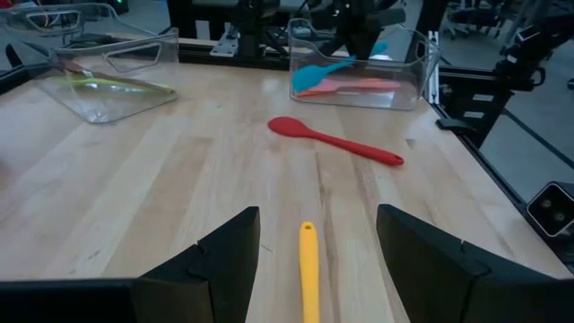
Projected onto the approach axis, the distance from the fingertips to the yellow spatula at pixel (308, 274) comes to 96 mm.
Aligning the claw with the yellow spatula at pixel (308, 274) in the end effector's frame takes 6 mm to the right and 110 mm down.
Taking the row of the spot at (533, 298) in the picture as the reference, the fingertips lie above it.
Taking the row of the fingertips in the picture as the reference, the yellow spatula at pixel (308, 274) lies below it.
